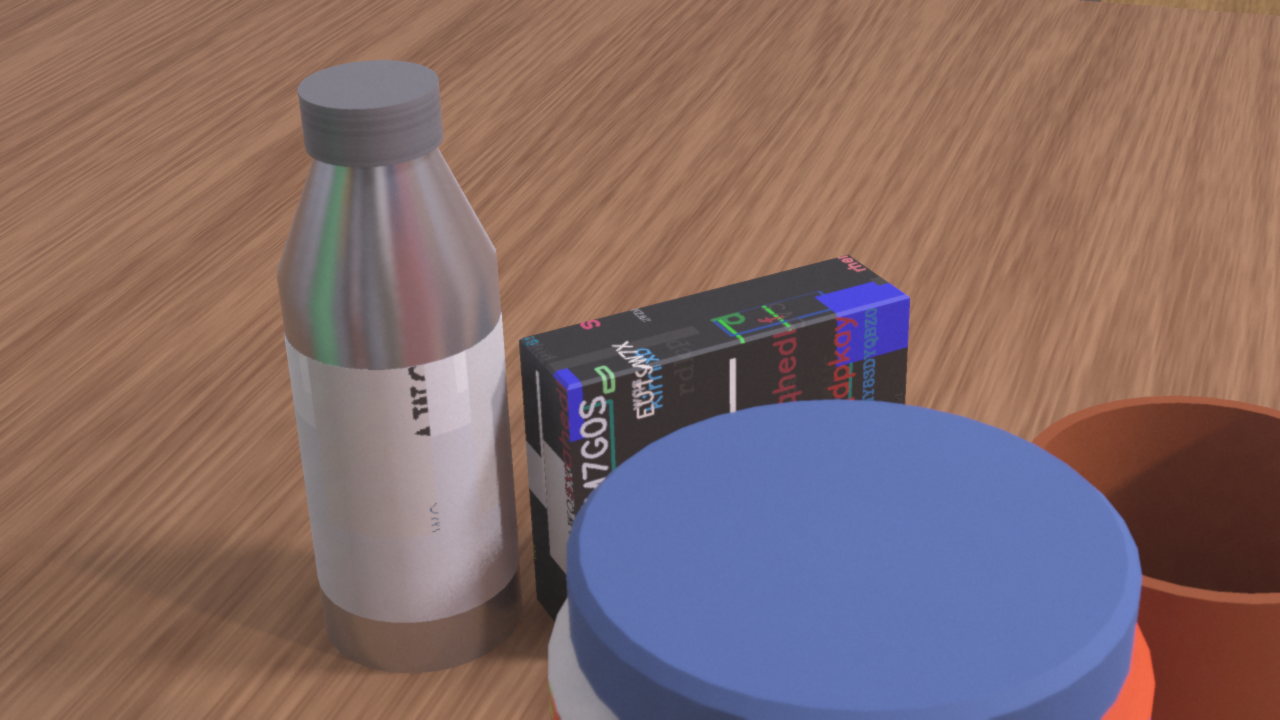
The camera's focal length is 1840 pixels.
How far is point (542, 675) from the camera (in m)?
0.436
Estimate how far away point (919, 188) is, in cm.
68.0
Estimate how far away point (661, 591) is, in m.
0.251
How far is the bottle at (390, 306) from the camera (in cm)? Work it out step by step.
Actual size ≈ 14.4 cm
Edge pixels: (370, 60), (420, 672)
Size in the image = √((420 - 370)² + (672 - 60)²) = 614 px
Distance = focal length × actual size / size in the image = 1840 × 14.4 / 614 = 43.2 cm
